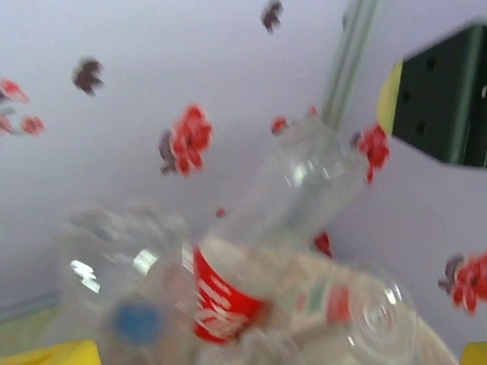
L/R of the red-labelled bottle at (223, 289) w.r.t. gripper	left
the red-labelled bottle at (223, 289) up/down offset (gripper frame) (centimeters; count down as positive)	9.8
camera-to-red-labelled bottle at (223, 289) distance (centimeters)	26.0
